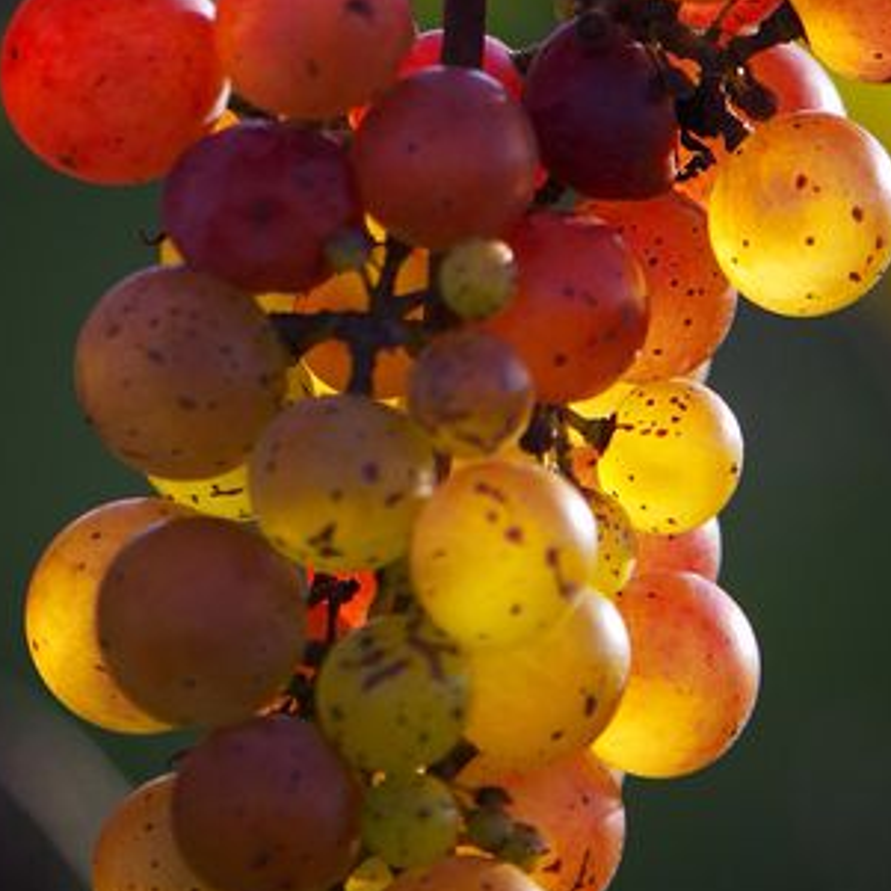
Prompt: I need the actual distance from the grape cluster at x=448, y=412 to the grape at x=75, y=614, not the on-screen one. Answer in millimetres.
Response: 42 millimetres

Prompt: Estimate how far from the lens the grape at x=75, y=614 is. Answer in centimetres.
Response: 22.6 centimetres

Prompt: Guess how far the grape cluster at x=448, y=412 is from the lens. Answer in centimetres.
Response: 19.8 centimetres

